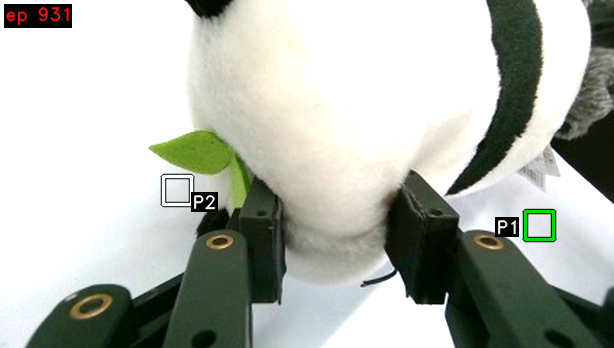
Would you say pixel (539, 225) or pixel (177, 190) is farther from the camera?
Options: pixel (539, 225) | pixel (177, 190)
pixel (539, 225)
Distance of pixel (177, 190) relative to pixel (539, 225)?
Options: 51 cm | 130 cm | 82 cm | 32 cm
32 cm
